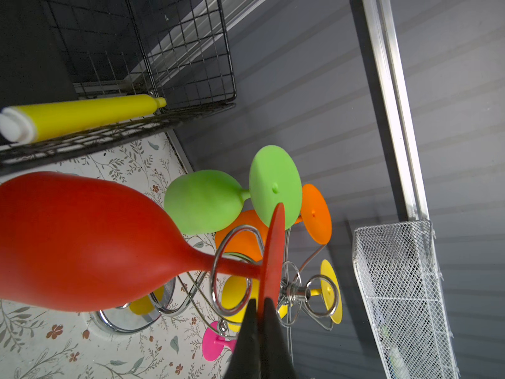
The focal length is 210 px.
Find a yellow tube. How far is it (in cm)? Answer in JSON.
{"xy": [34, 123], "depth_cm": 9.8}
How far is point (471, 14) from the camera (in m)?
0.27
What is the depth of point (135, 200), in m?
0.13
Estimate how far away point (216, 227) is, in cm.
26.0
